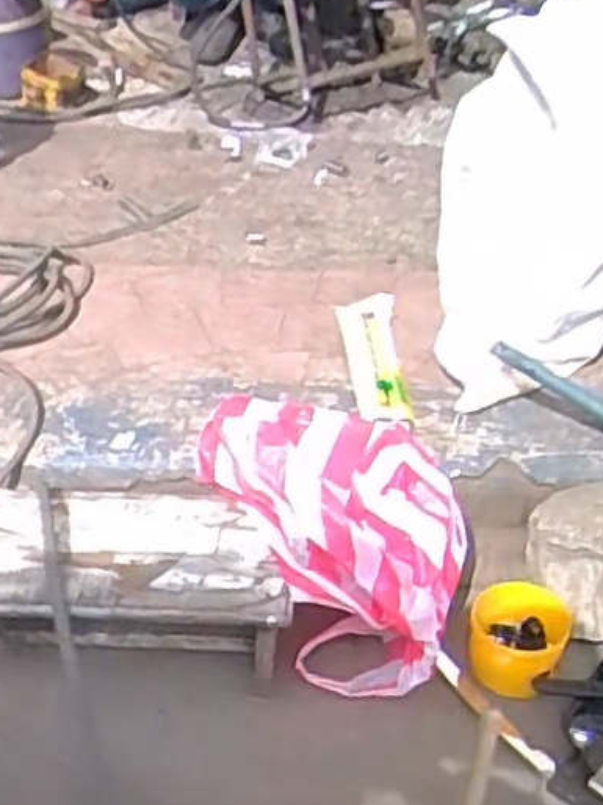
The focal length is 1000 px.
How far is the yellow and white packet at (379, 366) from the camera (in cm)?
147.0
